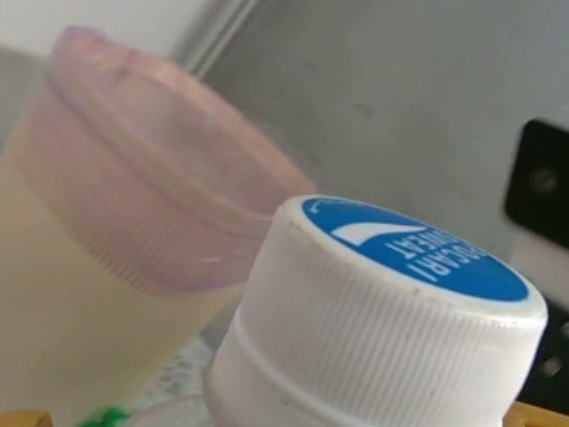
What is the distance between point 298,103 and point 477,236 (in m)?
0.311

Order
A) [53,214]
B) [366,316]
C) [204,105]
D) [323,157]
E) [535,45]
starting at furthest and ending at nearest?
1. [323,157]
2. [535,45]
3. [204,105]
4. [53,214]
5. [366,316]

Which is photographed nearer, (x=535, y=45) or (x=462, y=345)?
(x=462, y=345)

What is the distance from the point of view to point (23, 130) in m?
0.535

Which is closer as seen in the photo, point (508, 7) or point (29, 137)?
point (29, 137)

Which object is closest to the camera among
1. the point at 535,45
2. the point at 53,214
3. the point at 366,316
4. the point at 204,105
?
the point at 366,316

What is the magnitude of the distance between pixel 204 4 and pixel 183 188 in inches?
22.64

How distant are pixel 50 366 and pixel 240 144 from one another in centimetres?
29.4

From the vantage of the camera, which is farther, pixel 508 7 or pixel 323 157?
pixel 323 157

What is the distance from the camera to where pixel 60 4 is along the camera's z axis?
76.9 centimetres

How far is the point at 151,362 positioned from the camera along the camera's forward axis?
57.9cm

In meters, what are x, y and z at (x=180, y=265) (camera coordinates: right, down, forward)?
(-0.078, 0.038, 0.496)

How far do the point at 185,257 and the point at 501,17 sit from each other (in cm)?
56.8

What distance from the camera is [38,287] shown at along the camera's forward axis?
0.527 meters

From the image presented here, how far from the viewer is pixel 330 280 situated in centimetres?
6.8

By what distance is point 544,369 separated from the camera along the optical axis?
22.9 cm

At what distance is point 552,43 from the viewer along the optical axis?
825mm

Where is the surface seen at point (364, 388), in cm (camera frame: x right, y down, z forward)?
(0.8, 1.7, 6.7)

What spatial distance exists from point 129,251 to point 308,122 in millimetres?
520

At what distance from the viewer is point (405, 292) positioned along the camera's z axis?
66 mm

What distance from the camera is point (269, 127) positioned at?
995mm

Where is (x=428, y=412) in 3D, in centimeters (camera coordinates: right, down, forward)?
(1.4, 1.9, 6.7)
